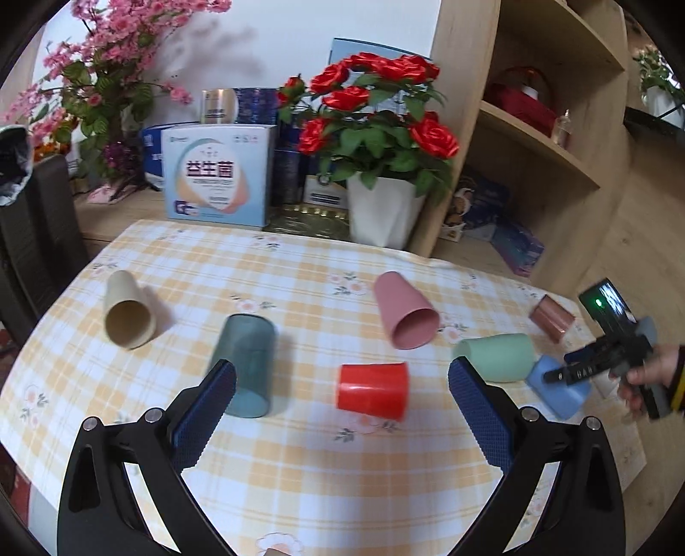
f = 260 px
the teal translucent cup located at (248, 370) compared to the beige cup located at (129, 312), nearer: The teal translucent cup
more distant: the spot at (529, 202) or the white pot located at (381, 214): The spot at (529, 202)
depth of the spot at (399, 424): 25.3 cm
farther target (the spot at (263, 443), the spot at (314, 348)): The spot at (314, 348)
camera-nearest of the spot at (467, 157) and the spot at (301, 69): The spot at (301, 69)
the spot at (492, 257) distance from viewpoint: 70.4 cm
